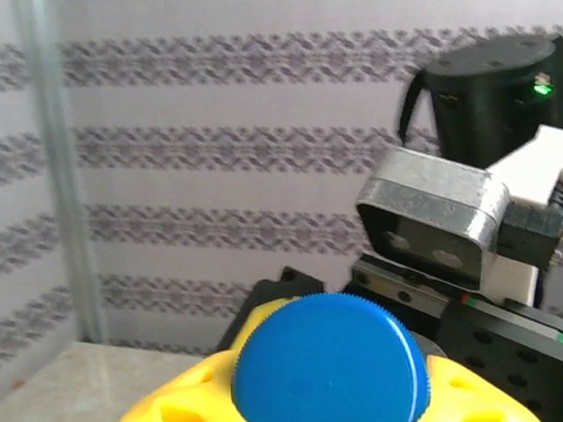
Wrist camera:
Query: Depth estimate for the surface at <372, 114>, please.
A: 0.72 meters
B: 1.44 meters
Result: A: 0.72 meters
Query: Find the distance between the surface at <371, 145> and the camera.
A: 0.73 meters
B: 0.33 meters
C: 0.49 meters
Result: A: 0.73 meters
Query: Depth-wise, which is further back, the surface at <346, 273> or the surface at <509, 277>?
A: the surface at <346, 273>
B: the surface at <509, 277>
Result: A: the surface at <346, 273>
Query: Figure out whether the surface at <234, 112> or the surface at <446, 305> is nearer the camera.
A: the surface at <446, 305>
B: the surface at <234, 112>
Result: A: the surface at <446, 305>
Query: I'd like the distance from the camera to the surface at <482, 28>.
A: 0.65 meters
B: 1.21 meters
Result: A: 0.65 meters
